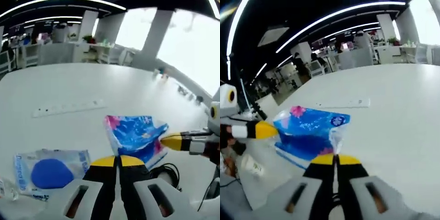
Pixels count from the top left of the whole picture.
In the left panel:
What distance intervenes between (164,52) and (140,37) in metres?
1.036

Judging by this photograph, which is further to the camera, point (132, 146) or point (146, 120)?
point (146, 120)

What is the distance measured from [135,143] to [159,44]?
9.423 ft

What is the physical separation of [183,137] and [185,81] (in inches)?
88.41

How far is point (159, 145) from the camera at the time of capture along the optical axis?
0.581ft

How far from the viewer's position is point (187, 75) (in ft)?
5.231

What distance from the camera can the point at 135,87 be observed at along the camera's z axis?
63.5 cm

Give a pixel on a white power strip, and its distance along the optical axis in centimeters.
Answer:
(69, 108), 35.5 centimeters

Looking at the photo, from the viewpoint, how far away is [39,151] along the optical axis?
7.61 inches

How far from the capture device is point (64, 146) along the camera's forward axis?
0.789 feet

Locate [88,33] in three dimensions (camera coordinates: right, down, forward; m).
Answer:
(-1.159, -3.966, 3.983)

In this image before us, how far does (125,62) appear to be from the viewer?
2697 millimetres

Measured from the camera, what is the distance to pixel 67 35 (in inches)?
68.09

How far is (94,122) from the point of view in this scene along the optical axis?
0.332 m

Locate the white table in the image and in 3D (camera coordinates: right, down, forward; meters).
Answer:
(72,86), at (-0.191, -0.118, 0.470)

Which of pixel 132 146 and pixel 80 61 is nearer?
pixel 132 146

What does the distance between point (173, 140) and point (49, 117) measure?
1.195ft

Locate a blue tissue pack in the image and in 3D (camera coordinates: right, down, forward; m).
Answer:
(135, 133), at (0.042, 0.039, 0.156)

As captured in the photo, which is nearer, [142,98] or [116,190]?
[116,190]

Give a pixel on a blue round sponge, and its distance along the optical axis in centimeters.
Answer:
(51,170), 16.9 centimeters

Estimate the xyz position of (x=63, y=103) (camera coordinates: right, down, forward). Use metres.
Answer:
(-0.185, -0.028, 0.368)

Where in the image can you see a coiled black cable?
[166,173]
